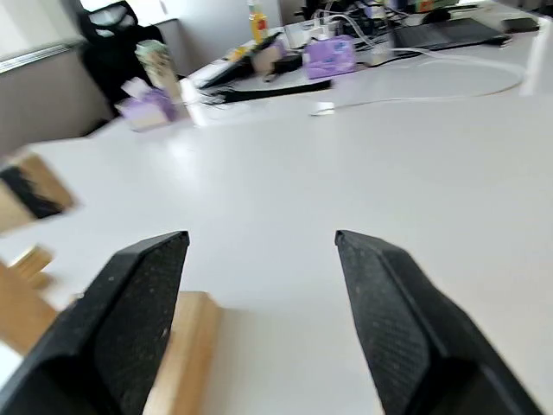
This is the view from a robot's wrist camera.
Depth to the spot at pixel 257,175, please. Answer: 364 millimeters
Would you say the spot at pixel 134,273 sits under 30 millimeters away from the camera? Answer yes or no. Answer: no
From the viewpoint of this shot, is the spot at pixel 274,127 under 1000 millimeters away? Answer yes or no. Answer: yes
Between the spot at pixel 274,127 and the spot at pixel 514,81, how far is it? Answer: 387 millimeters
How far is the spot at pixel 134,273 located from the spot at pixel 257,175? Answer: 308 millimeters
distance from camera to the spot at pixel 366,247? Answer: 78 millimeters
